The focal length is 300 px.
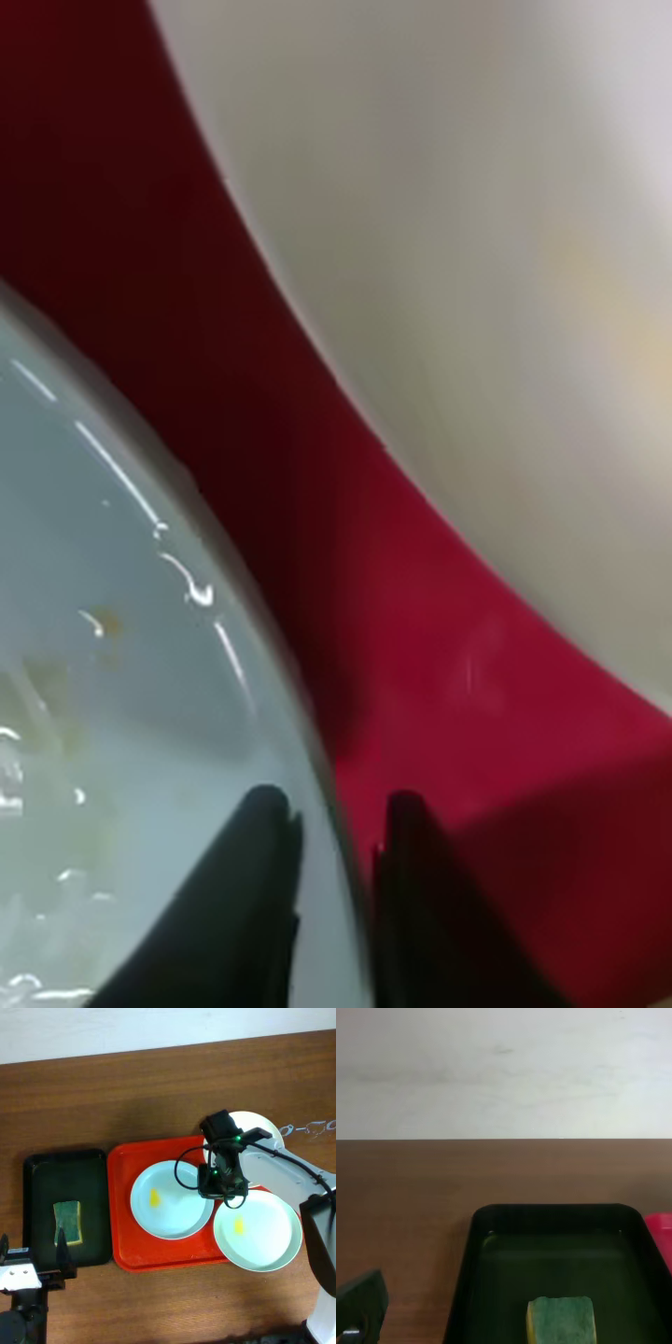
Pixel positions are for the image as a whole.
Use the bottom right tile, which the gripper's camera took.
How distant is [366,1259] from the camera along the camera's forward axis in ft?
1.162

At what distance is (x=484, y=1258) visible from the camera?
1.114 ft

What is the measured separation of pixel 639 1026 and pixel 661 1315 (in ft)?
1.594

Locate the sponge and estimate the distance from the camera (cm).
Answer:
(559,1319), 23.5 cm

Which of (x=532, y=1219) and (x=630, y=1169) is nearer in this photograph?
(x=532, y=1219)

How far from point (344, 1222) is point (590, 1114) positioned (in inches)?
18.24

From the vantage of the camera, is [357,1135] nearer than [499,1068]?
No

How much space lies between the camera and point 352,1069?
60.3 cm

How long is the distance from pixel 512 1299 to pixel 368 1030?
53.0 cm

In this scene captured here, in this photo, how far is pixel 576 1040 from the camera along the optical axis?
0.541 metres

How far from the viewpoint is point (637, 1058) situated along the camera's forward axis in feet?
1.785

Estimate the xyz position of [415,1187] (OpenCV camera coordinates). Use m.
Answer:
(-0.134, 0.018, 0.485)

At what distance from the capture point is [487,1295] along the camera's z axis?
0.296 metres

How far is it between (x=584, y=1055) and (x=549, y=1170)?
232 mm

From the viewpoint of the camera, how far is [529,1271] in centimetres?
31.9

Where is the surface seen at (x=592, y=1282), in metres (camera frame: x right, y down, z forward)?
(0.090, 0.109, 0.299)

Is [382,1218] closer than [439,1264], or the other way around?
[439,1264]

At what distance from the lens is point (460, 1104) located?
61.5cm
